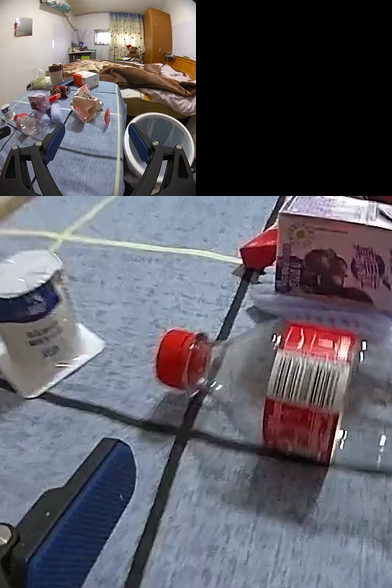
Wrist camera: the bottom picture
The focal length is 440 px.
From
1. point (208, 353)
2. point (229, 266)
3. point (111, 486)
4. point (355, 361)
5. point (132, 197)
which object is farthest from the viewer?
point (132, 197)

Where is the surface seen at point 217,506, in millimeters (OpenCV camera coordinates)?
(8, 50, 193)

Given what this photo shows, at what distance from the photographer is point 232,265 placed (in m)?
0.313

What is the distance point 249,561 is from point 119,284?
207 mm

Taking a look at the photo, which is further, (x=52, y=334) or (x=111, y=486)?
(x=52, y=334)

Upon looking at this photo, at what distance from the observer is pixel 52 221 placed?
0.376 metres

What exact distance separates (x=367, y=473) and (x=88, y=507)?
0.470 ft

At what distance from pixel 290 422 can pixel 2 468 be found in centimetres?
14.6

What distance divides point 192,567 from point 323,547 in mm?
55

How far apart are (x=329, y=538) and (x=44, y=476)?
13.4 cm

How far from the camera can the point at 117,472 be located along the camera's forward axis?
11.1 cm

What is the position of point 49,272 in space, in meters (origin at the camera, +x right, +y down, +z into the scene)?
(-0.081, -0.059, 0.223)

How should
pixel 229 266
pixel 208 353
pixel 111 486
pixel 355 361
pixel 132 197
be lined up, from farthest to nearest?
pixel 132 197
pixel 229 266
pixel 208 353
pixel 355 361
pixel 111 486

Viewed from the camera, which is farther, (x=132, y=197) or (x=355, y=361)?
(x=132, y=197)

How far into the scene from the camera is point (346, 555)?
17.0 centimetres

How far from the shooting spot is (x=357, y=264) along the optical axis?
0.693 feet

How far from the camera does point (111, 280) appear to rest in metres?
0.310

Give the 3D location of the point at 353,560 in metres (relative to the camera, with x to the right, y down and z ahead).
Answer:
(0.061, 0.073, 0.169)

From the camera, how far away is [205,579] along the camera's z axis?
170mm

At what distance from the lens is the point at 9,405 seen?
0.783ft

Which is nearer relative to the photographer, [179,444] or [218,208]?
[179,444]

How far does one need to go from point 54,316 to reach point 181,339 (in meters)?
0.076

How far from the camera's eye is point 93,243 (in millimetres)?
344
